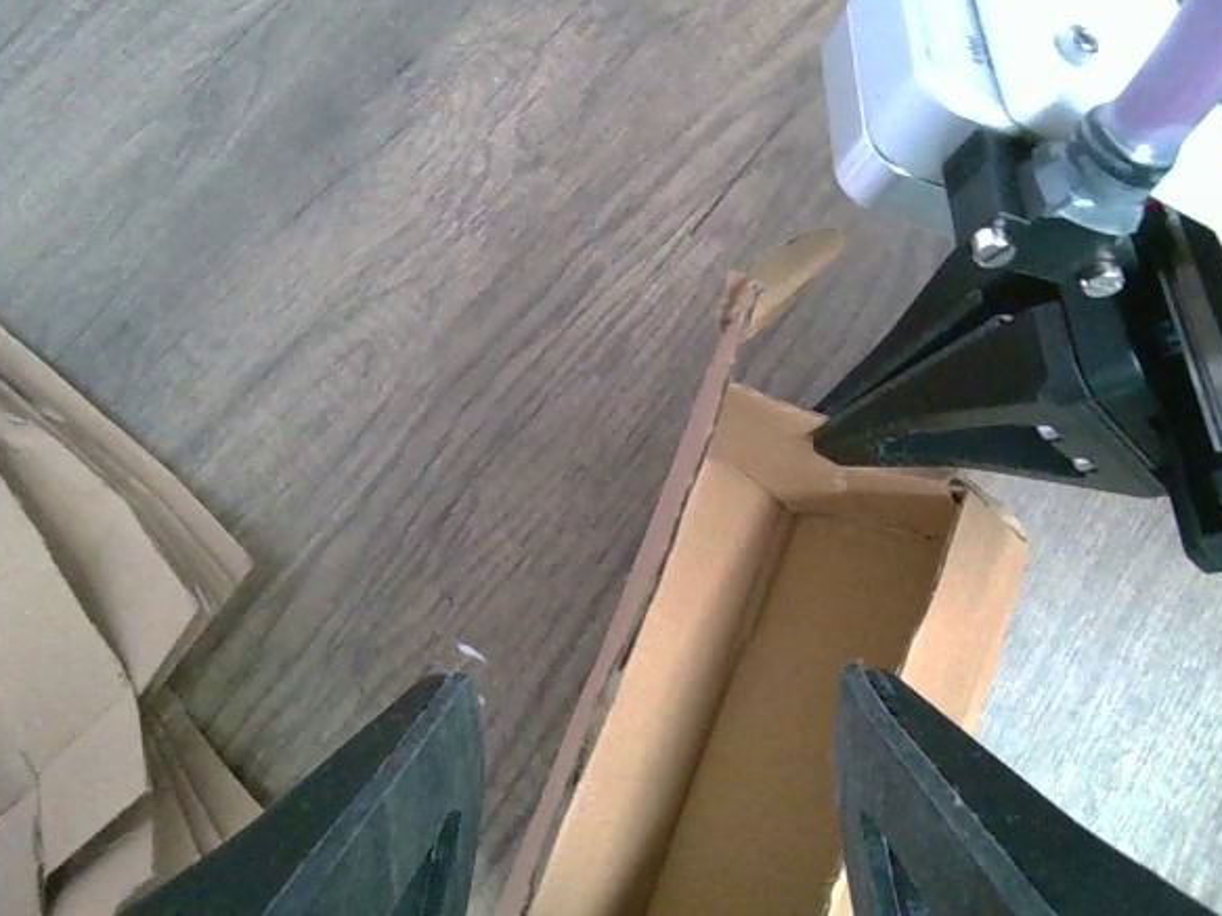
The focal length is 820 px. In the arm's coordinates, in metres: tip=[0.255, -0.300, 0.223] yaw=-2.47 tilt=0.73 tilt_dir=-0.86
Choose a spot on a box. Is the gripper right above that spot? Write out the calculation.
Box: at (787, 564)
Going straight down, the gripper lands at: (680, 684)
Offset right in the picture ≈ 0.039 m
Offset up in the picture ≈ 0.041 m
Picture right, in the arm's axes = (cos(yaw), sin(yaw)) = (cos(-2.47), sin(-2.47)) = (-0.783, -0.622)
Picture up, in the arm's axes = (-sin(yaw), cos(yaw)) = (0.622, -0.783)
Move = offset right * picture right + offset up * picture up = 0.039 * (-0.783, -0.622) + 0.041 * (0.622, -0.783) = (-0.005, -0.056) m
Goal = tip + move = (0.255, -0.300) + (-0.005, -0.056) = (0.250, -0.356) m
Length of the move = sqrt((-0.005)^2 + (-0.056)^2) = 0.056 m
Lined up (within 0.02 m)? 0.056 >= 0.02, so no
